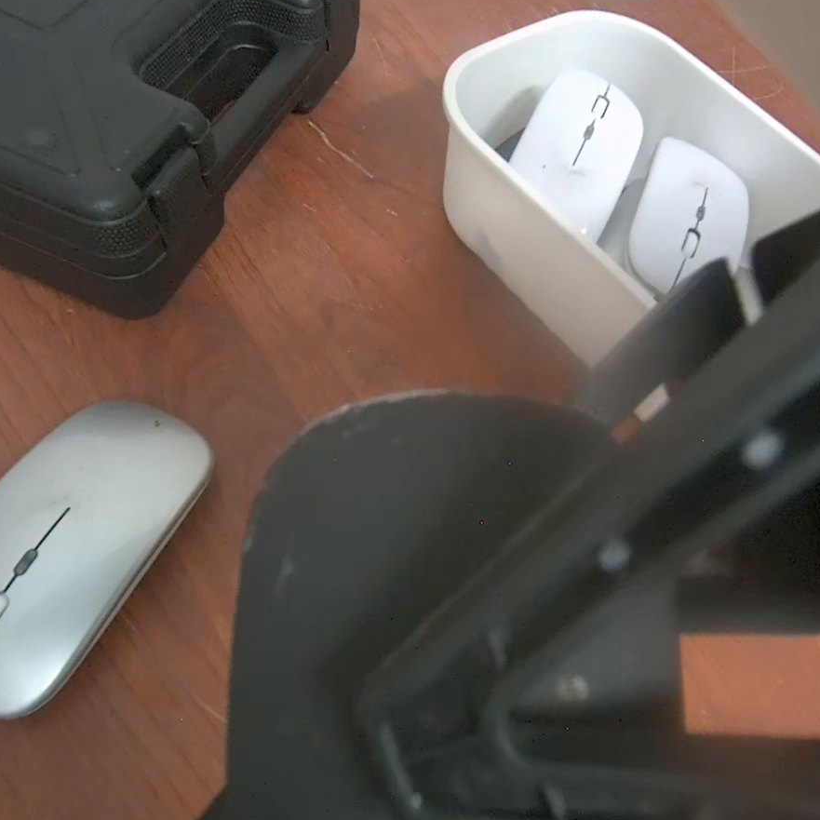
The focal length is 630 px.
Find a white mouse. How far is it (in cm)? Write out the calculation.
Pixel: (575, 154)
Edge pixels: (528, 124), (628, 174)
Apparent span = sqrt((628 - 528)**2 + (174 - 124)**2) = 112 px
Physical span ~ 5.4 cm
Distance = focal length * physical span / apparent span = 630 * 5.4 / 112 = 30.4 cm
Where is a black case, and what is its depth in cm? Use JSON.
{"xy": [22, 52], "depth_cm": 24.1}
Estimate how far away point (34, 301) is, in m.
0.27
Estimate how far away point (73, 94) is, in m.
0.24
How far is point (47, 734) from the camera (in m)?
0.20
